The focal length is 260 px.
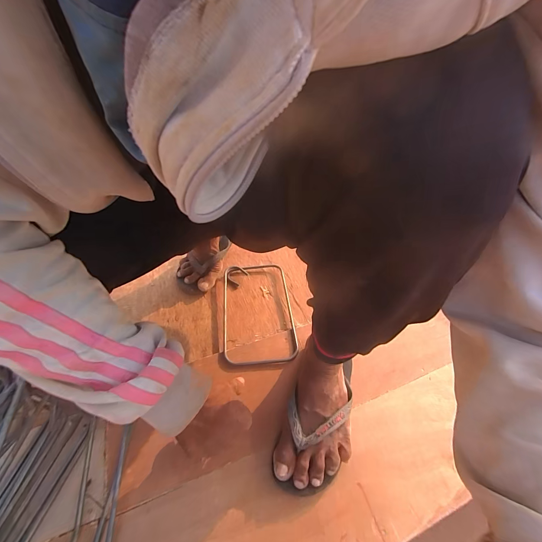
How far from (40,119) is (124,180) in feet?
0.19

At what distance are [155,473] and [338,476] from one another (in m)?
0.26

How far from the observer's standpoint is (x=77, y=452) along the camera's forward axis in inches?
15.01

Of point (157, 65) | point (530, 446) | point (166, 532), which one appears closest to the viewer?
point (157, 65)

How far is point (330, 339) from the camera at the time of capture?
0.30 metres

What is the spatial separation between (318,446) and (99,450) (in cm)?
31.1

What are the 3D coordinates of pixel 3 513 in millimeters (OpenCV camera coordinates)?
(-323, 294, 331)

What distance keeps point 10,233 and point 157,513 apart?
0.37 meters

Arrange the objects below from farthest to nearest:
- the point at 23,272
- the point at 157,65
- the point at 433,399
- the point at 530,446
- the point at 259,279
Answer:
the point at 259,279, the point at 433,399, the point at 23,272, the point at 530,446, the point at 157,65

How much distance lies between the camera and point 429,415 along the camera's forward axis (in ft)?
1.46

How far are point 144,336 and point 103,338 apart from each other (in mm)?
39

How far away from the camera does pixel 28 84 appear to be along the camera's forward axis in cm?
12.3

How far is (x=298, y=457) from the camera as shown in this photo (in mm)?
365

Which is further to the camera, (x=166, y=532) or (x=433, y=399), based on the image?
(x=433, y=399)

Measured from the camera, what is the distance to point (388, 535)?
13.39 inches

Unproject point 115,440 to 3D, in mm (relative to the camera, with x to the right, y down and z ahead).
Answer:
(-227, 249, 395)

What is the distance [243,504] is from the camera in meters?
0.36

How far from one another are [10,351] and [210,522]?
31.9 cm

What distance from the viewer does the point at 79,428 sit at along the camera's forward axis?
0.40 meters

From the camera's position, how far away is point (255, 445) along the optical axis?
40.6 centimetres

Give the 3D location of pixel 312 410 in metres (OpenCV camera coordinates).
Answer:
(0.061, 0.203, 0.384)

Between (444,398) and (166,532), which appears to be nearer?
(166,532)

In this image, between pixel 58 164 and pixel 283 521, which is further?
pixel 283 521
